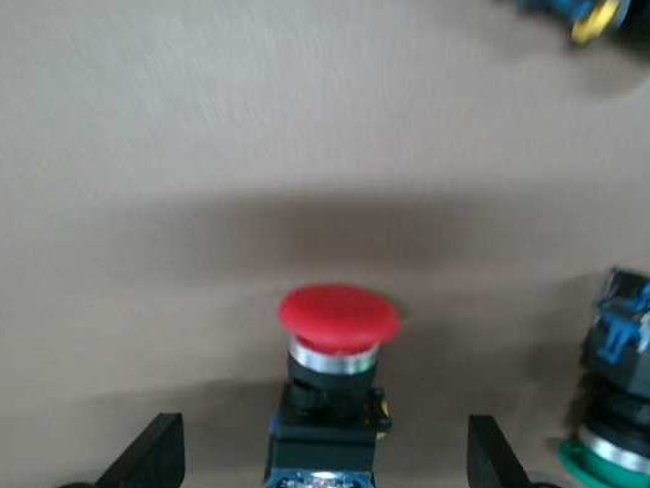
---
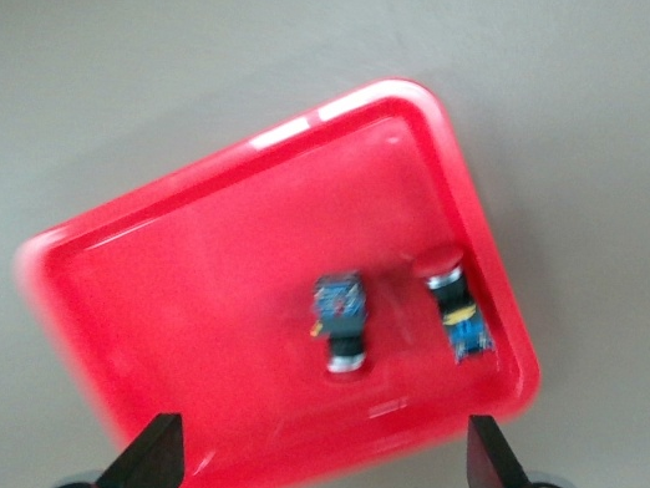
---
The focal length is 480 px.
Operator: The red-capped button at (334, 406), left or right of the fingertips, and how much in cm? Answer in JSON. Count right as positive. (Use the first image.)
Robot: {"right_cm": 0.3}
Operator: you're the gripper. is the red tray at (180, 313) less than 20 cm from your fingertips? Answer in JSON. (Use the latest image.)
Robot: {"answer": false}
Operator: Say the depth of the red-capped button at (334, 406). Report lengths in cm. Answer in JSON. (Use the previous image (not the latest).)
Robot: {"answer_cm": 15.0}
